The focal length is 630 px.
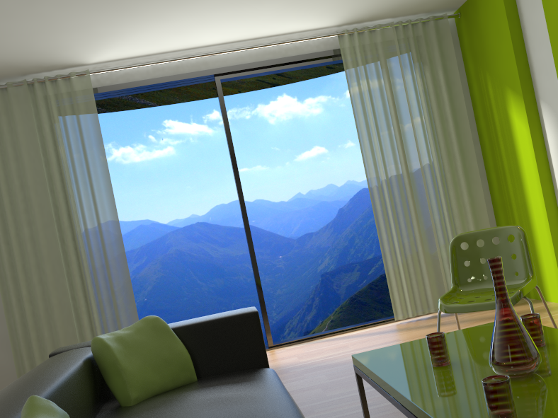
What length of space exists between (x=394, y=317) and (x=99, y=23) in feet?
10.9

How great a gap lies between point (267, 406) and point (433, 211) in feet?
11.8

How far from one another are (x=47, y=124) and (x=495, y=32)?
146 inches

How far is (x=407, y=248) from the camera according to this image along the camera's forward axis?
5445 millimetres

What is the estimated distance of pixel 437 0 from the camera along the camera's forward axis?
5300 millimetres

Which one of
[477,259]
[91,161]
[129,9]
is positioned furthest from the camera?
[91,161]

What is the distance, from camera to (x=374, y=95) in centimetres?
551

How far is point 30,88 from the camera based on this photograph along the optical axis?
5.22 metres

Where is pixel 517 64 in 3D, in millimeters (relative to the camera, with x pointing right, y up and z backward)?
(1850, 1118, -4836)

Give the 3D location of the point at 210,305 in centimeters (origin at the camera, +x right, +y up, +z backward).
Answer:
(-124, -176, -1144)

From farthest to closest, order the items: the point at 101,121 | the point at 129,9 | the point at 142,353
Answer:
the point at 101,121
the point at 129,9
the point at 142,353

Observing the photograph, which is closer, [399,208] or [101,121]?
[399,208]

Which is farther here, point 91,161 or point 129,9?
point 91,161

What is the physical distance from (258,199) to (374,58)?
252 inches

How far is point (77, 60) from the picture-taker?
200 inches

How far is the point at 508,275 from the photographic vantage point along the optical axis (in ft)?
11.6

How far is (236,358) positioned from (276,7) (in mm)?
2812

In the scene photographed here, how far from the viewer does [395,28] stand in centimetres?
558

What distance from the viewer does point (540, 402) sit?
1753 mm

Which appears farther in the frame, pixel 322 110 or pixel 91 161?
pixel 322 110

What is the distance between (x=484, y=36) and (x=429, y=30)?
1.76ft

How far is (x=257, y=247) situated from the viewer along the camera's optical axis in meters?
11.6

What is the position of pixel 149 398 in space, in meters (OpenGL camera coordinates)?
(-0.56, -0.82, -2.70)
